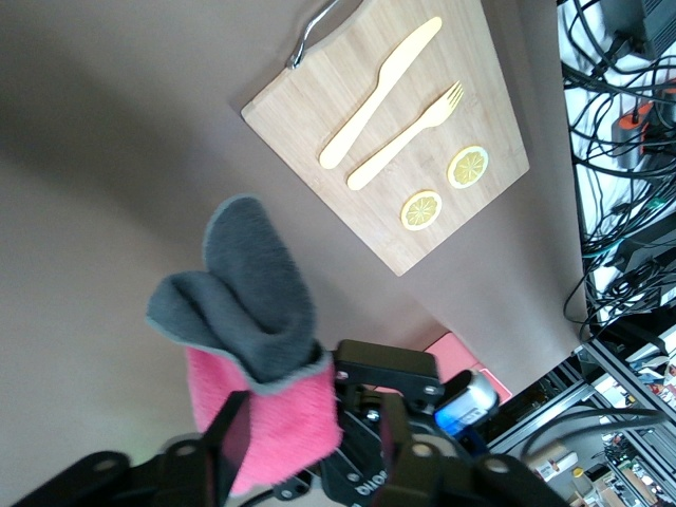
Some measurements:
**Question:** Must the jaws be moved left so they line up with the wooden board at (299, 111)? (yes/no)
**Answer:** yes

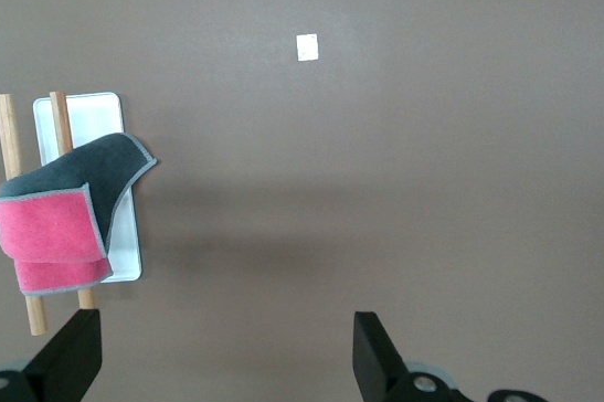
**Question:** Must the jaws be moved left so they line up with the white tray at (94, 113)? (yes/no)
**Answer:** yes

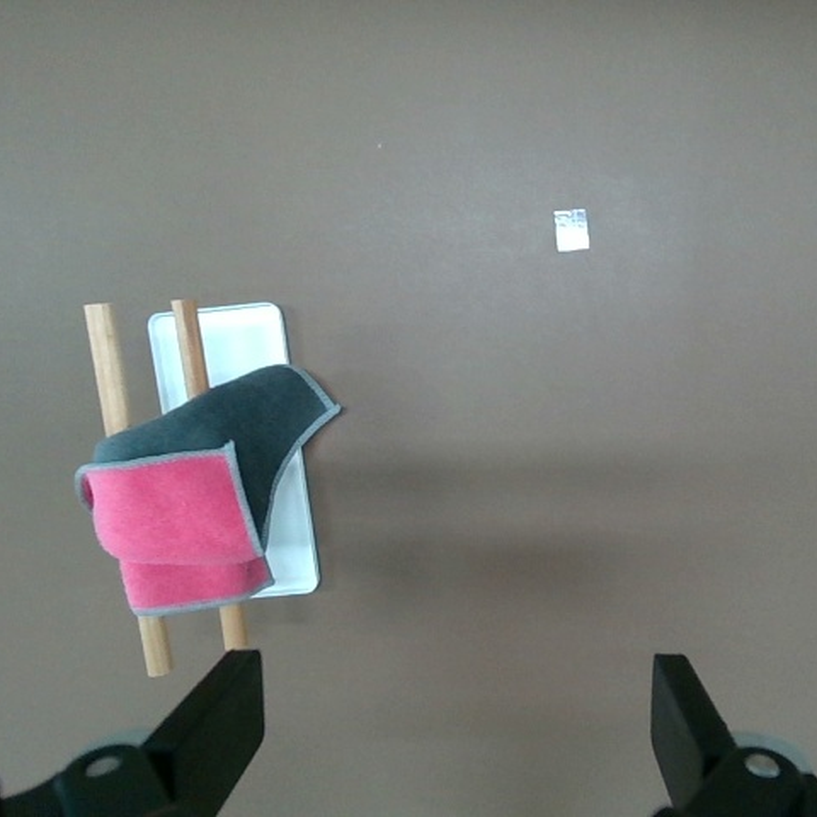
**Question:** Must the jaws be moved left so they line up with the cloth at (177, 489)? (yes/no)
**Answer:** yes

